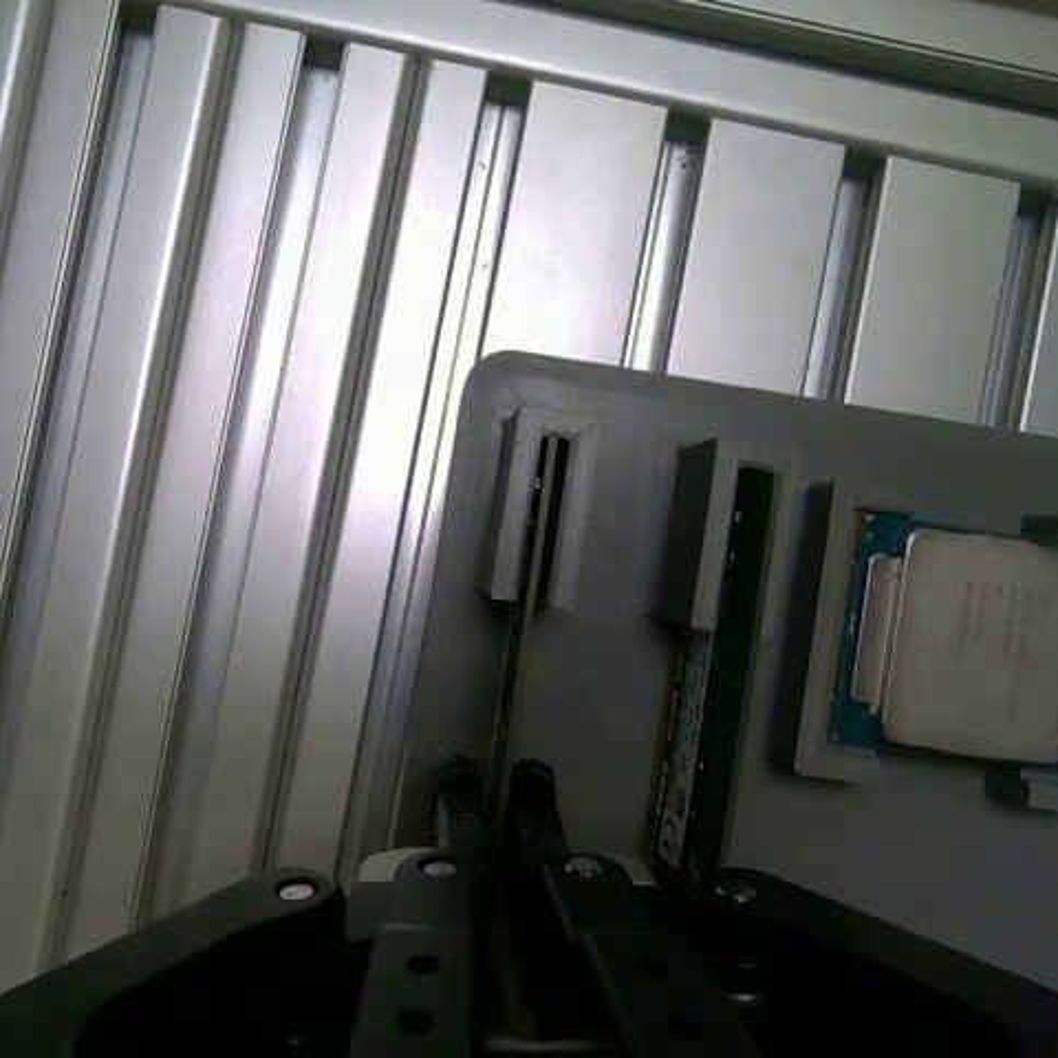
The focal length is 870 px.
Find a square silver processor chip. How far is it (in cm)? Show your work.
Pixel: (981, 677)
Edges: (971, 754), (1002, 538)
Size in the image = √((1002 - 971)² + (754 - 538)²) = 218 px
Physical size ≈ 4.2 cm
Depth = focal length × physical size / size in the image = 870 × 4.2 / 218 = 16.8 cm
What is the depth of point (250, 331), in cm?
18.1
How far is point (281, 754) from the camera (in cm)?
18.0
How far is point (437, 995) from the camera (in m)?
0.080
